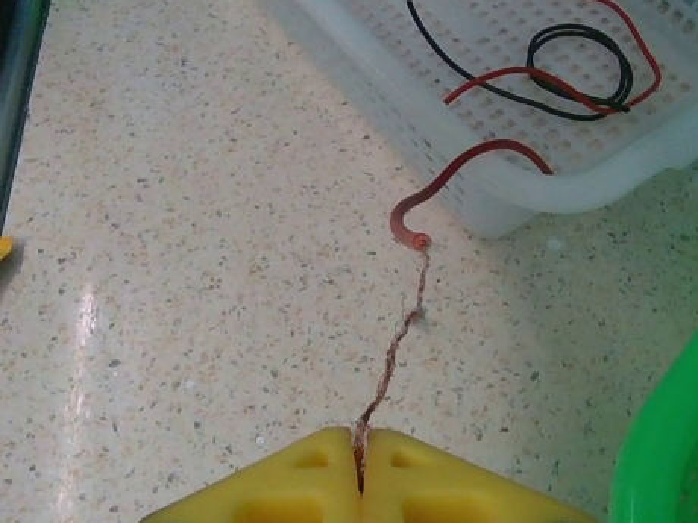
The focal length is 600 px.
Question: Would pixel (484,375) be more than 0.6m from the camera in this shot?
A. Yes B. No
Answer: B.

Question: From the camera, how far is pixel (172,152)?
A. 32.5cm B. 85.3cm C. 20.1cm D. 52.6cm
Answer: A.

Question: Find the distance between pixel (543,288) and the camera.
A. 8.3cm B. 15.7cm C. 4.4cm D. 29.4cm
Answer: D.

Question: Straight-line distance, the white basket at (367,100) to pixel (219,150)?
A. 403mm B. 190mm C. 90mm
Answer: C.

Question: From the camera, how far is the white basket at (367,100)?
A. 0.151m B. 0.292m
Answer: B.

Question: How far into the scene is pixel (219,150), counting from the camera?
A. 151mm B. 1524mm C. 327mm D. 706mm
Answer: C.

